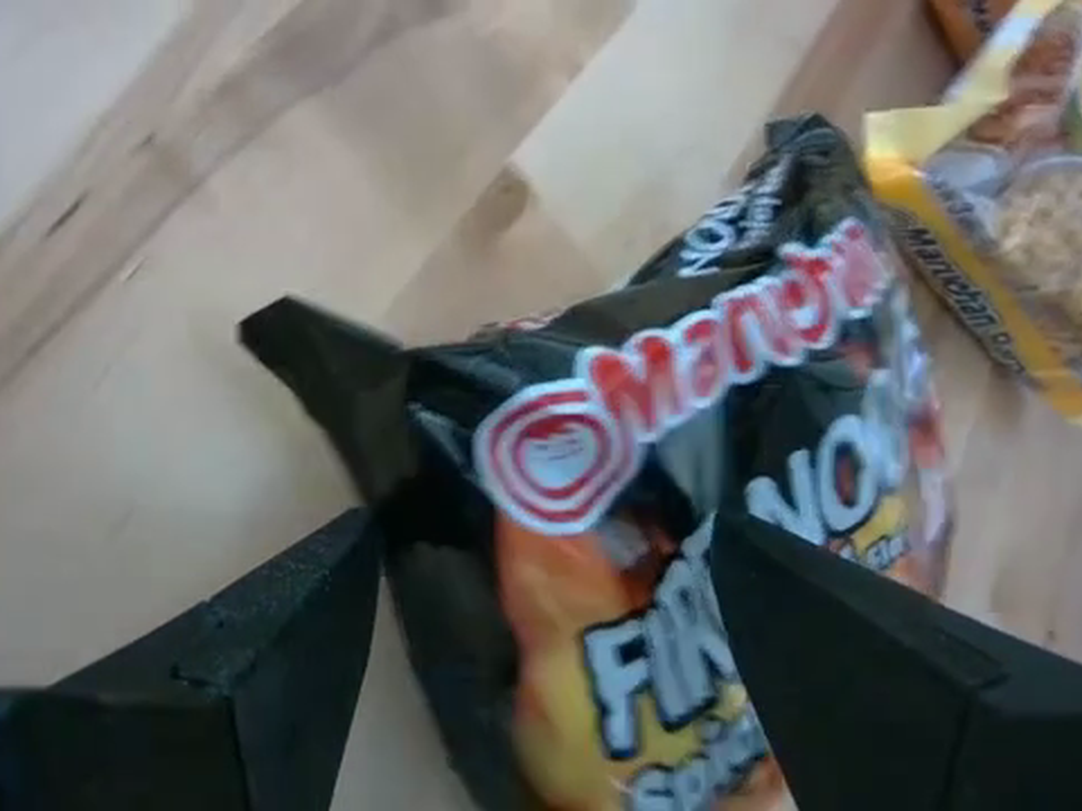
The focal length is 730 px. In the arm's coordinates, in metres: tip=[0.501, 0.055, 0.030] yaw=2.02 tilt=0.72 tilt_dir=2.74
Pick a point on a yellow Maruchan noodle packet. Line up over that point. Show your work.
Yellow Maruchan noodle packet: pixel (1033, 176)
Where the gripper would land: (549, 540)
Gap right in the picture: about 0.152 m
Gap up in the picture: about 0.088 m
Picture right, in the arm's axes = (cos(yaw), sin(yaw)) = (cos(2.02), sin(2.02)) = (-0.434, 0.901)
Picture up, in the arm's axes = (-sin(yaw), cos(yaw)) = (-0.901, -0.434)
Move = gap right * picture right + gap up * picture up = 0.152 * (-0.434, 0.901) + 0.088 * (-0.901, -0.434) = (-0.145, 0.099) m
Goal = tip + move = (0.501, 0.055) + (-0.145, 0.099) = (0.356, 0.154) m
Length of the move = sqrt((-0.145)^2 + 0.099^2) = 0.176 m
Lined up to begin with (within 0.02 m)? 0.176 >= 0.02, so no
